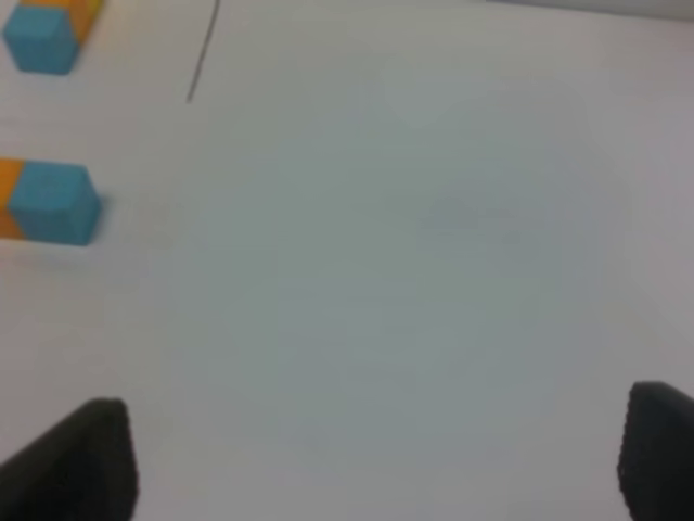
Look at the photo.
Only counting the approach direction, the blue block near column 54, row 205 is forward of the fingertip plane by 31.1 centimeters.
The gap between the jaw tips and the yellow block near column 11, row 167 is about 39.8 centimeters.
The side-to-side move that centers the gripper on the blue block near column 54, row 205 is 18.0 centimeters left.
